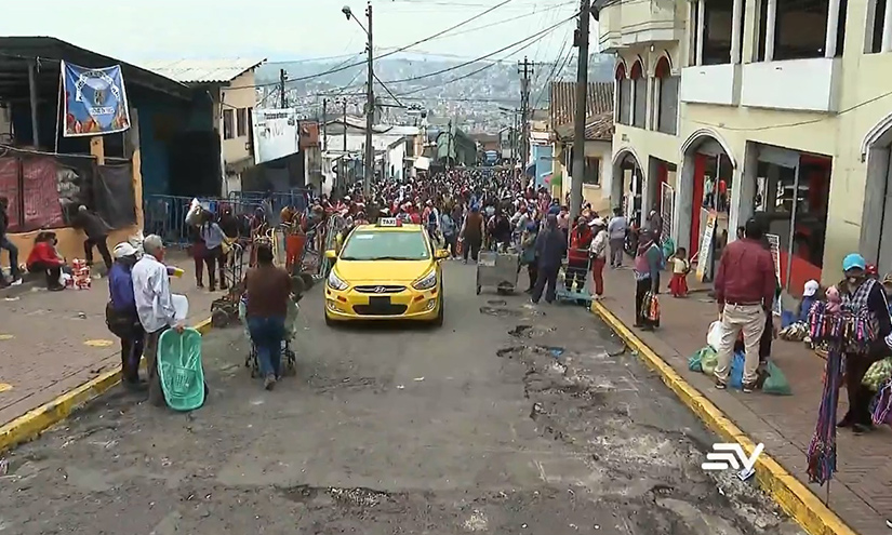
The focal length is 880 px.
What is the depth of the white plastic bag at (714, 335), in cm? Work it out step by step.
Endpoints: (719, 319), (712, 348)
Real size ≈ 33.9 cm
Size in the image = √((719 − 712)² + (348 − 319)²) = 30 px
Distance = focal length × real size / size in the image = 880 × 33.9 / 30 = 994.4 cm
